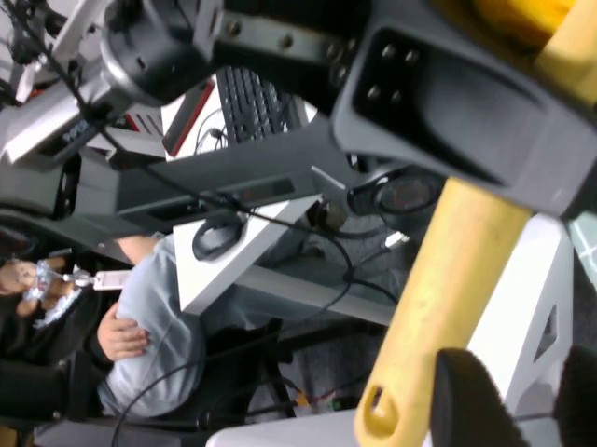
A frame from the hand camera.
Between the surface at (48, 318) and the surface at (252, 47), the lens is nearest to the surface at (252, 47).
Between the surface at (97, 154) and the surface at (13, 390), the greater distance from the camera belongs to the surface at (13, 390).
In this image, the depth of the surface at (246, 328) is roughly one thousand one hundred forty-nine millimetres.
